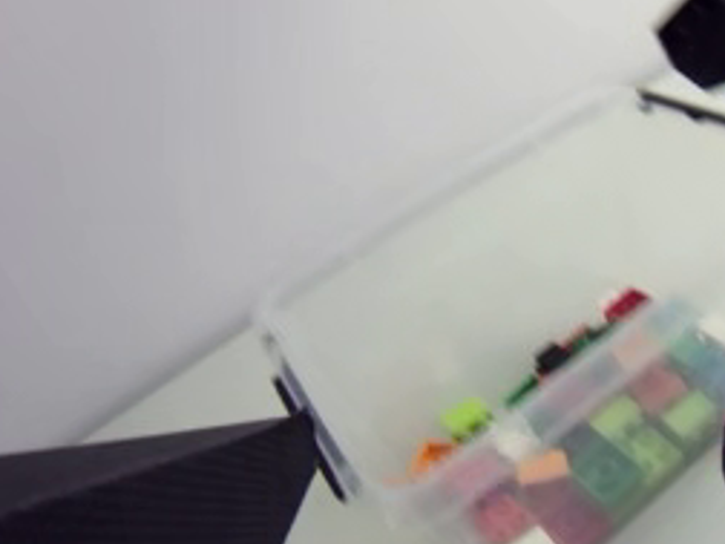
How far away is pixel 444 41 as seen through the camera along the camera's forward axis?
66.2 centimetres

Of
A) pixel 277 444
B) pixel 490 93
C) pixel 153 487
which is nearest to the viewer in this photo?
pixel 153 487

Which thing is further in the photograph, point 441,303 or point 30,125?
point 30,125

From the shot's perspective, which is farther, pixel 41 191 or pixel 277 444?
pixel 41 191

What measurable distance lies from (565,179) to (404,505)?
0.878 feet

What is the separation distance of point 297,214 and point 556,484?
0.460 metres

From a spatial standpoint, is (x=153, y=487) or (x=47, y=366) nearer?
(x=153, y=487)

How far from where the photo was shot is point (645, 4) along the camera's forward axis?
73.0 centimetres

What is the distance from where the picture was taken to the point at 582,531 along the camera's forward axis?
0.326 meters

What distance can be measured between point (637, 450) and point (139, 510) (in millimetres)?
304

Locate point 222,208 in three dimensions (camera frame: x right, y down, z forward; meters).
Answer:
(-0.144, -0.063, 0.653)

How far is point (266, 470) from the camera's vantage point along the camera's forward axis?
90 millimetres

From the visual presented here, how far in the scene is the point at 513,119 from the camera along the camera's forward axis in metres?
0.734

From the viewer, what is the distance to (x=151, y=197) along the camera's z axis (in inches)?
24.43

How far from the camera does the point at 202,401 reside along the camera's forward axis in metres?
0.638

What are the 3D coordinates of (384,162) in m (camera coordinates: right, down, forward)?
(0.022, -0.118, 0.700)

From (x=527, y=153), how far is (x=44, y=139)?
17.30 inches

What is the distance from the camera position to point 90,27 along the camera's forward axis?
530 millimetres

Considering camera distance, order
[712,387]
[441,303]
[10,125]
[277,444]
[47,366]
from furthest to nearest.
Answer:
[47,366] > [10,125] > [441,303] > [712,387] > [277,444]

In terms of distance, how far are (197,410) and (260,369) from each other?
78 millimetres

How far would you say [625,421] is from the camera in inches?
11.36

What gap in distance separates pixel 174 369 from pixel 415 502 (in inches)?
20.66

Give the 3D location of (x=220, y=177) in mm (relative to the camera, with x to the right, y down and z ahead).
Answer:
(-145, -93, 639)
